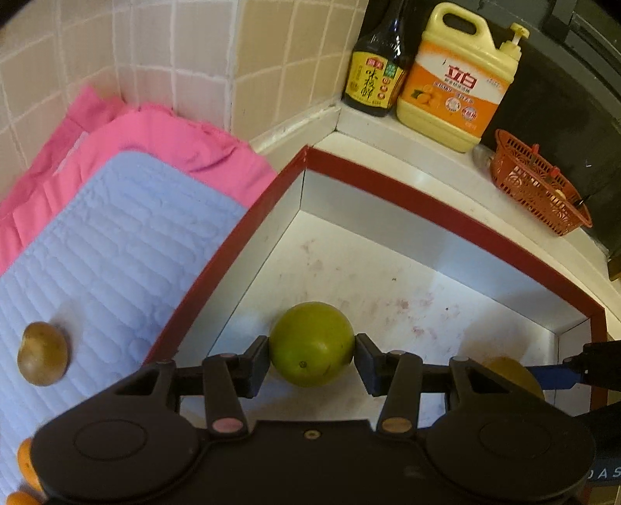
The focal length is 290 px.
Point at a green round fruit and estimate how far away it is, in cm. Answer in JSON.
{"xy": [310, 343], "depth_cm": 13.0}
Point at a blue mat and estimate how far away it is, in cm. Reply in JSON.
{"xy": [116, 241], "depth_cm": 20.5}
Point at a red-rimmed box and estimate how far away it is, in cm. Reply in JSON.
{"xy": [427, 206], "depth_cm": 18.9}
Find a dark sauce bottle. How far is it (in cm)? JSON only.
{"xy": [376, 70], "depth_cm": 33.4}
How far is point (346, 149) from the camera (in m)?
0.405
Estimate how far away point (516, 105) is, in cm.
32.8
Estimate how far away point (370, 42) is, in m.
0.312
